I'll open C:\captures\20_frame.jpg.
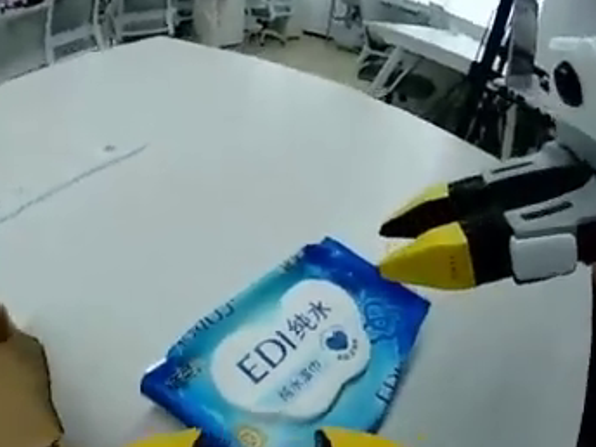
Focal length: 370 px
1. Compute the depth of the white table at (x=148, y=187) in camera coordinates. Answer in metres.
0.36 metres.
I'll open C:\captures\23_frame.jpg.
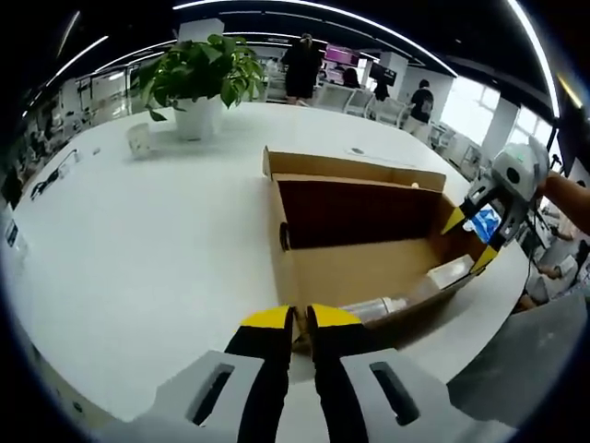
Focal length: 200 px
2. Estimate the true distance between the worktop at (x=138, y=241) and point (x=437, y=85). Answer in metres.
6.98 metres.
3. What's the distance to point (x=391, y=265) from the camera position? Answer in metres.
0.25 metres.
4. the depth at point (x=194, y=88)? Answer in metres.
0.32 metres.
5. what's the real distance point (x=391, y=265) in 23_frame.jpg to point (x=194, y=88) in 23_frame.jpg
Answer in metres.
0.52 metres.
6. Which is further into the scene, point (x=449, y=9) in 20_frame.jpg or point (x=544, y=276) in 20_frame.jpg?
Point (x=449, y=9) in 20_frame.jpg.
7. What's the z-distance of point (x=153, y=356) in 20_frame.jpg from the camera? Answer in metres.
0.22 metres.
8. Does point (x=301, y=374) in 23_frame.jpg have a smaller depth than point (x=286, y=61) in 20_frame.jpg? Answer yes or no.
Yes.
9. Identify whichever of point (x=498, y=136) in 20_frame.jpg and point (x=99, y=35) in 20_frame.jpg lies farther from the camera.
Point (x=99, y=35) in 20_frame.jpg.
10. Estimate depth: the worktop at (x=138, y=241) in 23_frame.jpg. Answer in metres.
0.21 metres.
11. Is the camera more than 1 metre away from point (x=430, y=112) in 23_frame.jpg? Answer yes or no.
Yes.
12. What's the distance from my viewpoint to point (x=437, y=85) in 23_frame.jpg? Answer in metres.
3.78 metres.
